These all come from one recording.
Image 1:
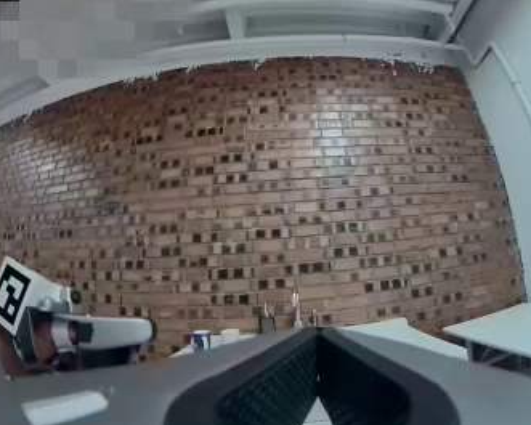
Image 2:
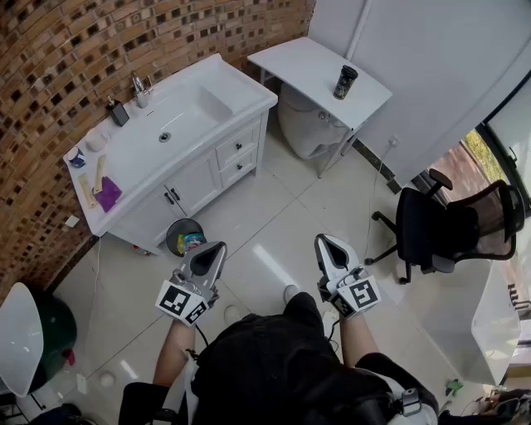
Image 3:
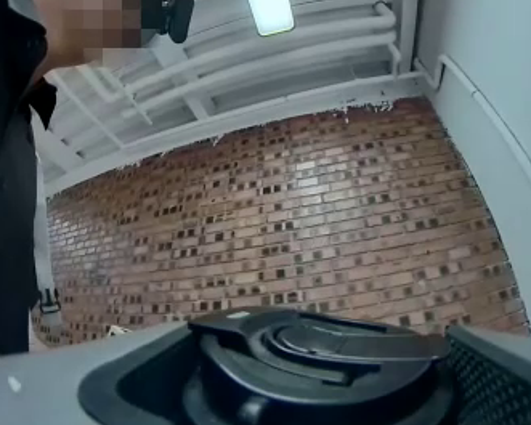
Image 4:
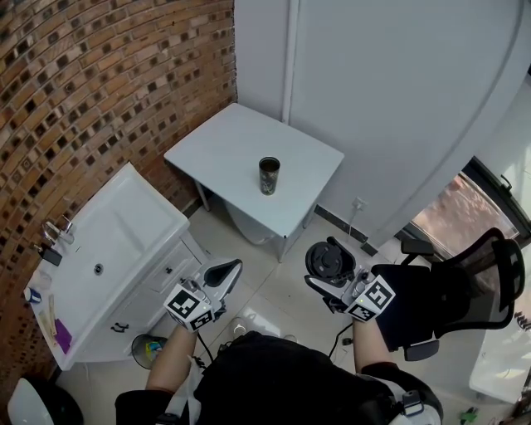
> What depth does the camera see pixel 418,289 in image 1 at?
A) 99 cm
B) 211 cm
A)
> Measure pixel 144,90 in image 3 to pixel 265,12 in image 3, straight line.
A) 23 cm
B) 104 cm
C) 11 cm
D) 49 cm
B)
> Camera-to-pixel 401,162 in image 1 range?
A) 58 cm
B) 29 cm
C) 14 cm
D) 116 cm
D)
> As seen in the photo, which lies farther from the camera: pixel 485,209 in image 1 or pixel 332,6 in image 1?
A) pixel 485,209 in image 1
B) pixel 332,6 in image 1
B)
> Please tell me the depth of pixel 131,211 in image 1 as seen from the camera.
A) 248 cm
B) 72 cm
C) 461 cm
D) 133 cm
D)
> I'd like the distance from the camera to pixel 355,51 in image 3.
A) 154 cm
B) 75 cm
A)
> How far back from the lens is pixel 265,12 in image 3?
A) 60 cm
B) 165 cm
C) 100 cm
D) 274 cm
C)
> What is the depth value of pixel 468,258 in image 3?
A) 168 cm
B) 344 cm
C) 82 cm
C)
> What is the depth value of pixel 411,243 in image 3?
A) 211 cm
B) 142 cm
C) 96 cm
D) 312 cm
C)
